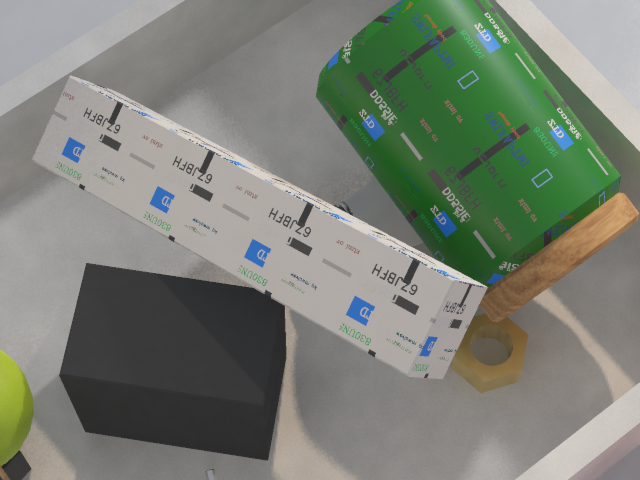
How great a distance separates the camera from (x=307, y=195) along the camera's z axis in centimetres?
63.9

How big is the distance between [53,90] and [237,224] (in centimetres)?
13.5

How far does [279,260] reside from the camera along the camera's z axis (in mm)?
616

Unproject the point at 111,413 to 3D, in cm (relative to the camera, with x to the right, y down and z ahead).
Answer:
(-9.3, 7.7, 66.9)

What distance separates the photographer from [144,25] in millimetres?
712

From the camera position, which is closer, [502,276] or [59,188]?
[502,276]

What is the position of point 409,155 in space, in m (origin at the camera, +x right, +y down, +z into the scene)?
(0.038, -0.036, 0.647)

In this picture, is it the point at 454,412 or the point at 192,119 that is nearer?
the point at 454,412

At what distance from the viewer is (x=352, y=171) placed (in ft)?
2.500

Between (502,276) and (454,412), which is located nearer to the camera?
(502,276)

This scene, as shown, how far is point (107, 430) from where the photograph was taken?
696 mm

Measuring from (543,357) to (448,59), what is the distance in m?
0.165

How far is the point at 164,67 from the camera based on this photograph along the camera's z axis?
75.5cm

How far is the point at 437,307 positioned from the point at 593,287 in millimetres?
178

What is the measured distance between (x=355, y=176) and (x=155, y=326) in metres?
0.166

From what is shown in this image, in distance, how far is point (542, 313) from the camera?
731 mm

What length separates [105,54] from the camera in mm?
709
